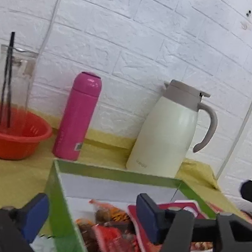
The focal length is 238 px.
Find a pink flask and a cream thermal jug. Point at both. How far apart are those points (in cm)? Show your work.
Pink flask: at (77, 117), depth ≈ 51.1 cm
Cream thermal jug: at (169, 129), depth ≈ 53.4 cm
Difference in the image plane ≈ 21.2 cm
Depth difference = 53.4 − 51.1 = 2.3 cm
Straight-line distance = √(difference in the image plane² + depth difference²) = √(21.2² + 2.3²) = 21.3 cm
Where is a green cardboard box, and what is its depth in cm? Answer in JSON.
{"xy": [61, 209], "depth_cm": 28.1}
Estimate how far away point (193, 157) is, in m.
0.72
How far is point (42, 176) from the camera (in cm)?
42.9
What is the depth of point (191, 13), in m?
0.54
